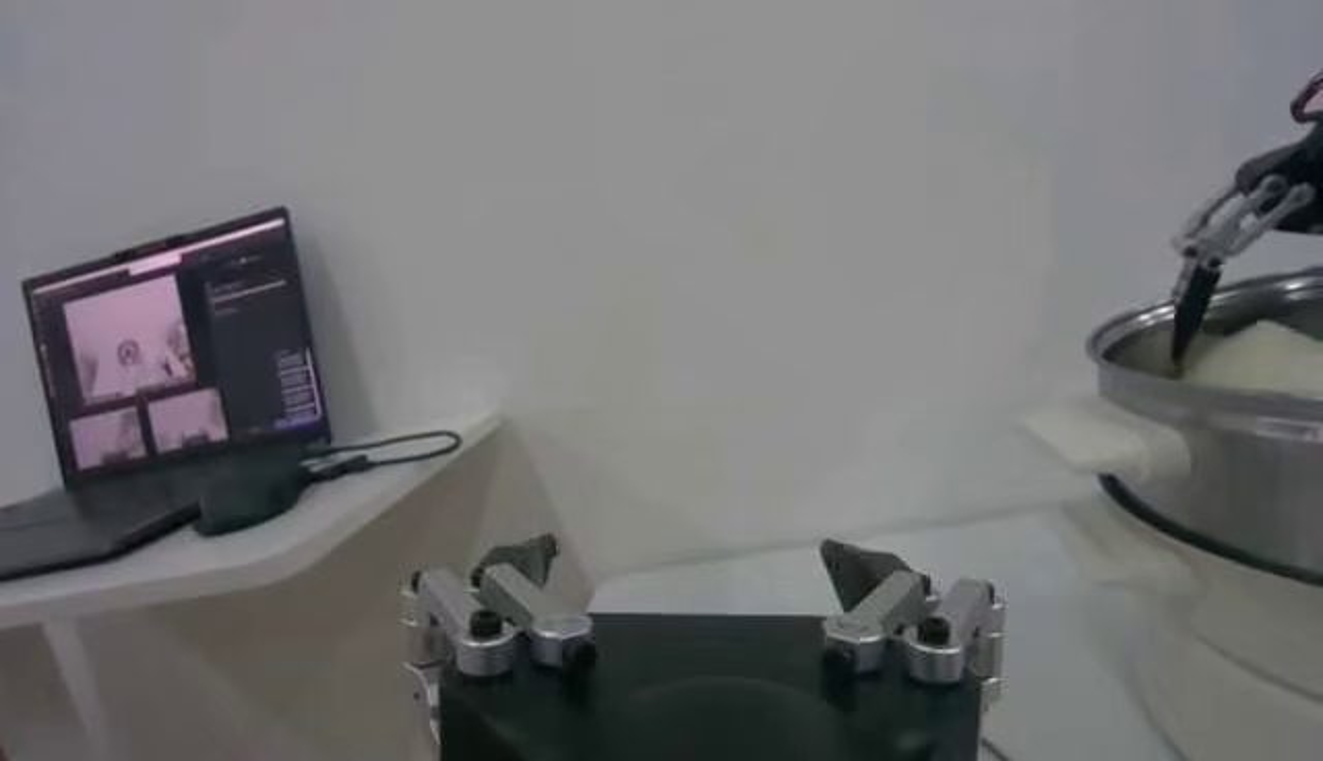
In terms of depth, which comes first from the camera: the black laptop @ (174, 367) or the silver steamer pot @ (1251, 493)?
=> silver steamer pot
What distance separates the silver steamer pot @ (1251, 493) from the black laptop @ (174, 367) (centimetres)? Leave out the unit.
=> 90.7
